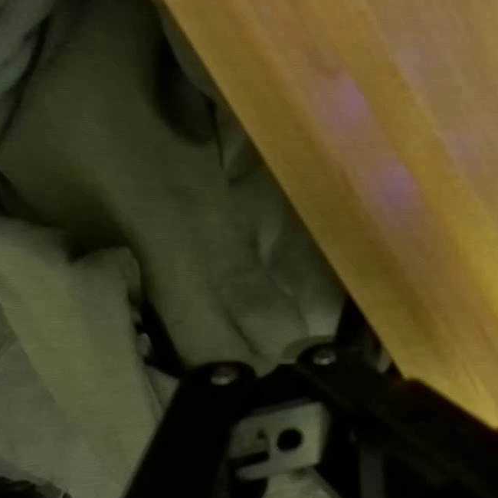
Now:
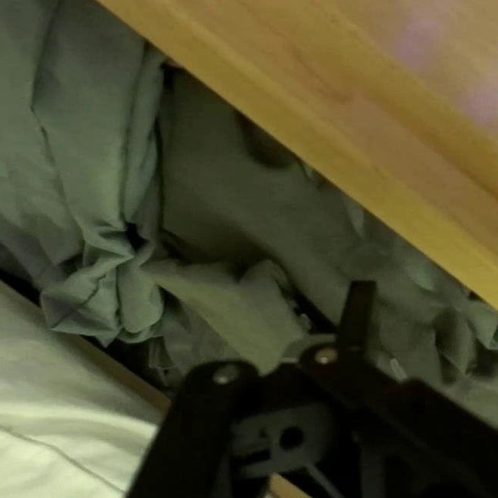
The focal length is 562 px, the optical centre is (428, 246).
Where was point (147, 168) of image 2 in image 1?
[5, 75]
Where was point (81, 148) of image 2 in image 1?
out of view
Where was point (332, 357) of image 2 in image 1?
on the gripper
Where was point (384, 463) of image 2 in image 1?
on the gripper
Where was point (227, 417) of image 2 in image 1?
on the gripper
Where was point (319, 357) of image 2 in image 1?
on the gripper
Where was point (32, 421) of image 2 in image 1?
out of view
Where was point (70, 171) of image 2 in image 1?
out of view
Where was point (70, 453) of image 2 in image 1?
out of view
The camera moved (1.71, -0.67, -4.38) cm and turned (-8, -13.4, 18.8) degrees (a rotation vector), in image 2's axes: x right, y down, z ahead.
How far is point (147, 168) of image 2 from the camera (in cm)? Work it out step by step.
Same point in image 1: (5, 75)
Lens distortion: small
With the camera's turn undone = (5, 75) rotated by (8, 13.4, -18.8) degrees = (132, 130)
Shift in y = 130 - 168 = -38 px
Pixels from centre = 130 - 246 = -116 px
Depth = (focal length * move down - pixels from centre * move ahead) / shift = (562 * (-0.67) - (-116) * (-4.38)) / (-38) = (-376.54 - 508.08) / (-38) = -884.62 / (-38) = 23.3 cm
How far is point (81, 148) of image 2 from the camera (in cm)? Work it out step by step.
Same point in image 1: out of view, so can't triangulate
Depth by eye: about 22.3 cm
